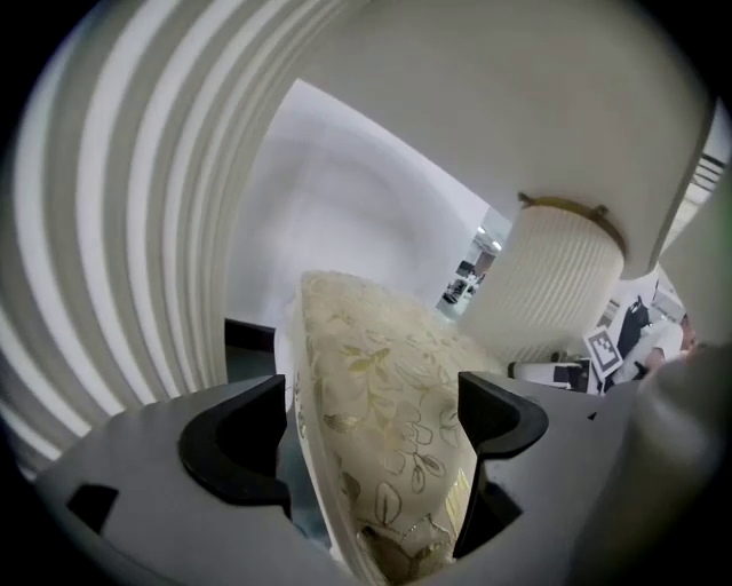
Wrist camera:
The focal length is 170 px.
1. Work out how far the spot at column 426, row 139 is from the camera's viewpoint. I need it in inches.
Estimated at 10.7 in.
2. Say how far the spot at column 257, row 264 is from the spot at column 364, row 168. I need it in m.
Estimated: 0.400 m.
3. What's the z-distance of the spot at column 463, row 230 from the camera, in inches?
Its depth is about 22.8 in.
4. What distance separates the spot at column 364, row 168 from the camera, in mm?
The depth is 399 mm.
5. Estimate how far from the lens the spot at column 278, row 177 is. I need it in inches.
13.7 in from the camera.
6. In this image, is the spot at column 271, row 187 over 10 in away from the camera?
yes
